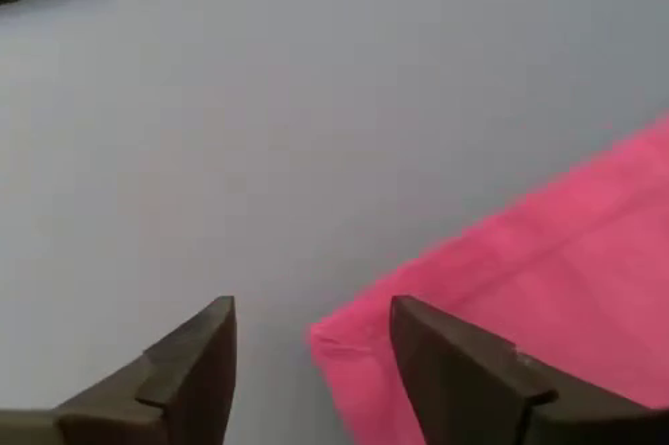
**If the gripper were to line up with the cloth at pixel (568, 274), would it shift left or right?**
right

